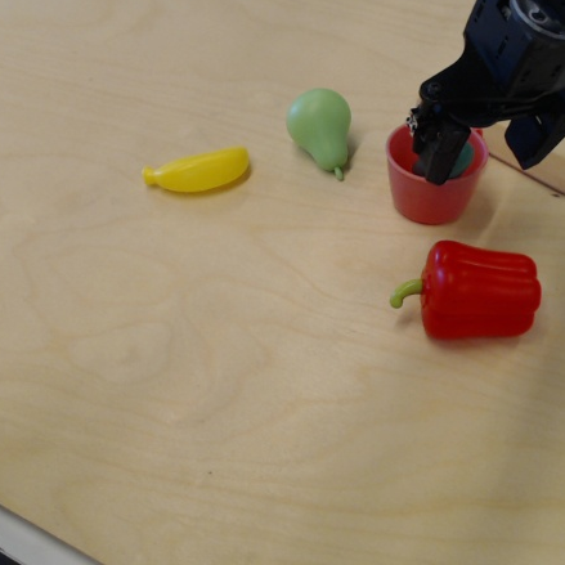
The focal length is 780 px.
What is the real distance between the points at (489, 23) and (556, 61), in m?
0.035
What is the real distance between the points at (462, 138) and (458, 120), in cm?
0.9
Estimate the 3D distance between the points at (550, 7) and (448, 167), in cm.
9.9
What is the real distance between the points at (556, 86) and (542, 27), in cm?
5.4
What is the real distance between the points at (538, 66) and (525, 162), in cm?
8.7
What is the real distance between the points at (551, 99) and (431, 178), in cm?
7.0
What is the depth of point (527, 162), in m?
0.429
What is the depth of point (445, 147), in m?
0.382
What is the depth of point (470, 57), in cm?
37.7
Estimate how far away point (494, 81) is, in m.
0.369
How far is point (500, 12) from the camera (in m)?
0.353
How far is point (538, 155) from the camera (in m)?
0.422
